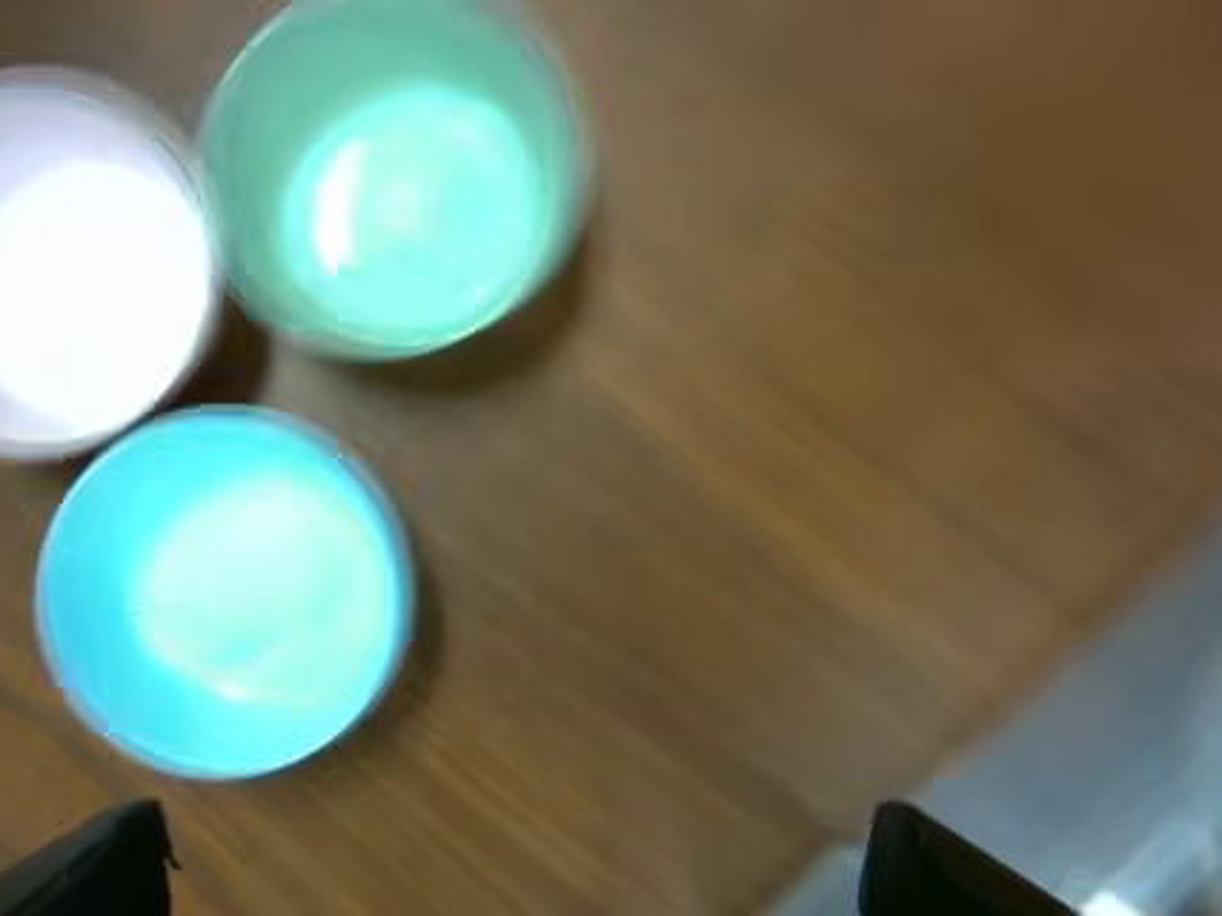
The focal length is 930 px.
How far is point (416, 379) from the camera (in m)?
0.35
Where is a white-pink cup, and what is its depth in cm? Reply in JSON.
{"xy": [30, 261], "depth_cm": 34.0}
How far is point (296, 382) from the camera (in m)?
0.35
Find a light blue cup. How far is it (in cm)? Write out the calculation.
Position in the image: (221, 585)
Edge pixels: (78, 711), (373, 475)
Apparent span = √((373 − 78)² + (711 − 475)²) = 378 px
Real span ≈ 13.2 cm
Depth = focal length × real span / apparent span = 930 × 13.2 / 378 = 32.5 cm
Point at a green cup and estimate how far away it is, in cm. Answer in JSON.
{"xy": [399, 178], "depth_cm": 34.2}
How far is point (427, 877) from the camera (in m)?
0.35
